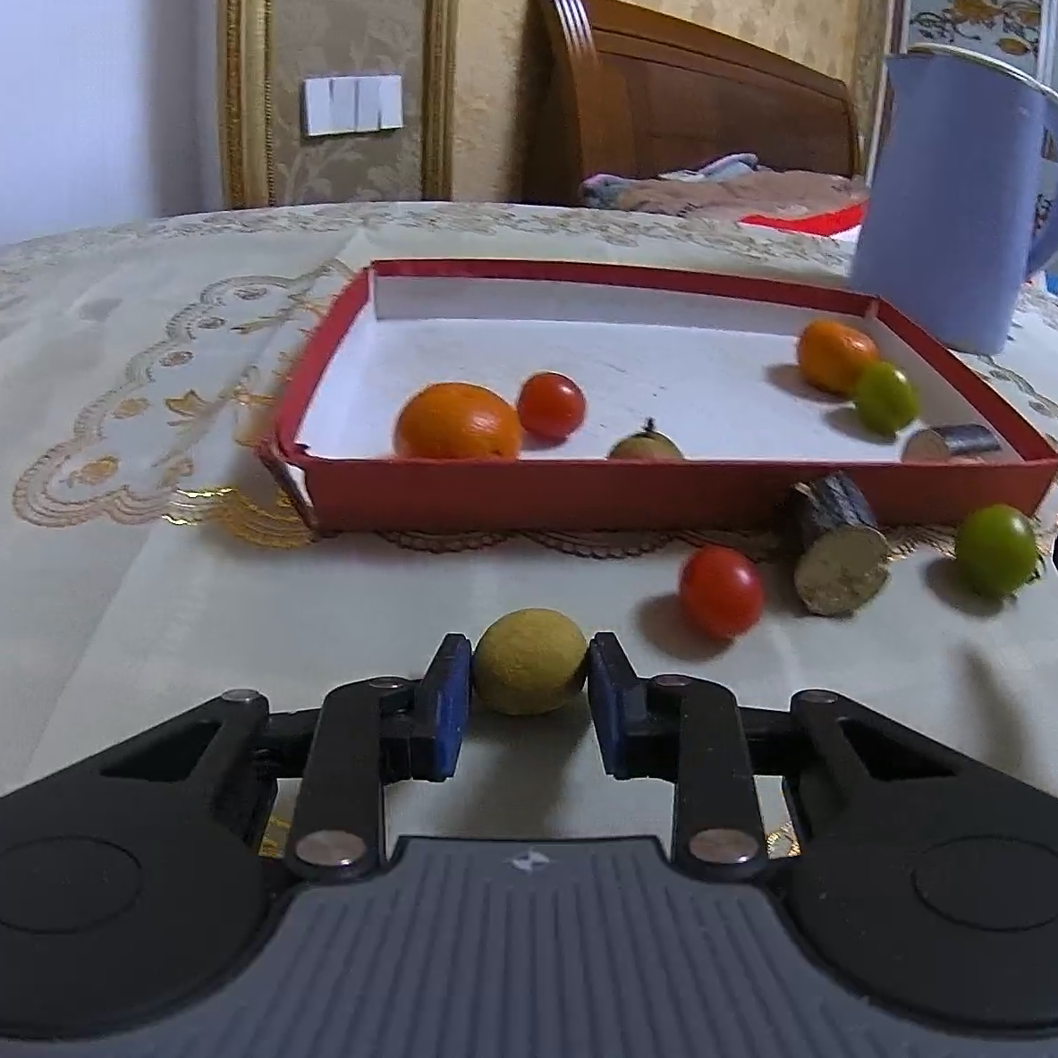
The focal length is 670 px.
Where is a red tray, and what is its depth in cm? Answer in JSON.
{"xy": [696, 353], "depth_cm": 35.0}
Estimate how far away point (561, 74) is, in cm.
109.6
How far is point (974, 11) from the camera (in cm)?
218.1
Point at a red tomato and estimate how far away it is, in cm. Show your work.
Location: (721, 591)
Edge pixels: (720, 546), (720, 639)
Apparent size = 639 - 546 = 93 px
True size: about 2.7 cm
Depth = focal length * true size / apparent size = 670 * 2.7 / 93 = 19.5 cm
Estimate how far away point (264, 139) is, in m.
0.790
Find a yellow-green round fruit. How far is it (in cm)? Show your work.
Location: (527, 668)
Edge pixels: (529, 608), (529, 715)
Apparent size = 715 - 608 = 107 px
True size: about 2.4 cm
Depth = focal length * true size / apparent size = 670 * 2.4 / 107 = 15.0 cm
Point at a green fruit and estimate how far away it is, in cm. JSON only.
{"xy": [999, 555], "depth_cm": 19.6}
